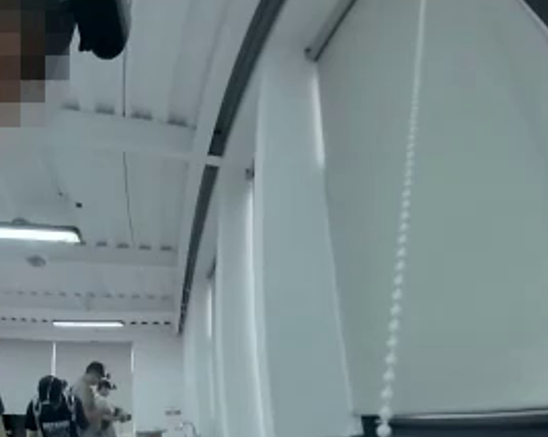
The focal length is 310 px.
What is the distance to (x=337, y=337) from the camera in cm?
76.7

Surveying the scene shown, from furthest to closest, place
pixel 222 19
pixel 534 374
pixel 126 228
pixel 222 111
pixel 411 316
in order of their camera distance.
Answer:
pixel 126 228, pixel 222 111, pixel 222 19, pixel 411 316, pixel 534 374

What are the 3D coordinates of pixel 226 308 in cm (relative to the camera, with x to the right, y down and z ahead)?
(-26.1, 46.2, 163.5)

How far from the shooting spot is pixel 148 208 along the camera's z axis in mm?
3045

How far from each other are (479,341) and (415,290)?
18.2cm

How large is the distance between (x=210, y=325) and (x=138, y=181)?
156.1cm

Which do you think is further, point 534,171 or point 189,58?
point 189,58

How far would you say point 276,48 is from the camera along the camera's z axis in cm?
131.9

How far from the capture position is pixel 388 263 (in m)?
0.661

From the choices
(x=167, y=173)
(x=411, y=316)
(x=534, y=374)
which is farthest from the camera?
(x=167, y=173)

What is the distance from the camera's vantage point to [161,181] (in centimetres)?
270.6

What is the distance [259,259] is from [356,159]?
390mm

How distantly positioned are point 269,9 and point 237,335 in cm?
156.5

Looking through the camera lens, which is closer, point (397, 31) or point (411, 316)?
point (411, 316)

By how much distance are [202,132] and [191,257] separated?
1.911m

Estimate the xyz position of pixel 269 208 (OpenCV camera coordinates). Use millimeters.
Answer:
(-12, -29, 913)

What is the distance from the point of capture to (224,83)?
5.567 ft

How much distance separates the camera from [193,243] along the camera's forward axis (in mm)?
3317

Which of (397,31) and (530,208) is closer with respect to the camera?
(530,208)

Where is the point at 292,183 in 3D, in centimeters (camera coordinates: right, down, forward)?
(5.4, -10.7, 97.9)

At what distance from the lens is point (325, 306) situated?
80.3 centimetres

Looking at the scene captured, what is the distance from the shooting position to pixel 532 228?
13.99 inches

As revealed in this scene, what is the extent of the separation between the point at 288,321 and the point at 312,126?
70.7cm
